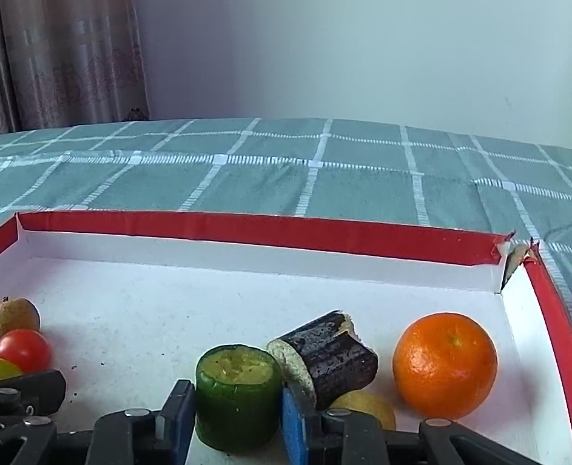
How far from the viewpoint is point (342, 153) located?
45.1cm

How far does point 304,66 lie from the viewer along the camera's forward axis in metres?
1.078

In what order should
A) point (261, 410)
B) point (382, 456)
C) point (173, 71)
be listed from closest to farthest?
point (382, 456), point (261, 410), point (173, 71)

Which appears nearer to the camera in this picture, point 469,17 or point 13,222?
point 13,222

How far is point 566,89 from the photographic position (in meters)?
0.826

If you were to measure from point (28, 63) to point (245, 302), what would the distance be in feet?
3.154

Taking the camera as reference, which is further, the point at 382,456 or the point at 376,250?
the point at 376,250

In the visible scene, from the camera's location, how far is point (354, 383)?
166 millimetres

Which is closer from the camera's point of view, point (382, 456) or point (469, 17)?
point (382, 456)

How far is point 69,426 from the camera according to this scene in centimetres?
16.3

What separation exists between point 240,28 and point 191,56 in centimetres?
17.2

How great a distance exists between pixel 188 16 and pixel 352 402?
121.7 centimetres

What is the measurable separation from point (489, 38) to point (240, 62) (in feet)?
2.062

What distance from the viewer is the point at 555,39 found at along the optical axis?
790 mm

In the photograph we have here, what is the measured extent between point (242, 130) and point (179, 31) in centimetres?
80.9

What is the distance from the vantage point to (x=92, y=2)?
106.0cm

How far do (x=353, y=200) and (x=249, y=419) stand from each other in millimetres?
249

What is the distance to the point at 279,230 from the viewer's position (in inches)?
10.00

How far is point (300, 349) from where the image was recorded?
162 mm

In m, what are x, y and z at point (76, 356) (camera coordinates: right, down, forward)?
(-0.103, 0.060, 0.201)

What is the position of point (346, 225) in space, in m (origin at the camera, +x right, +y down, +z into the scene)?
(0.033, -0.004, 0.248)

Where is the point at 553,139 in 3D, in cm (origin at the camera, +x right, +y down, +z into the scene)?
(60.9, -22.6, 88.9)

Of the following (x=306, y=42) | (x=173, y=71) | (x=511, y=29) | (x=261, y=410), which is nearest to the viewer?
(x=261, y=410)
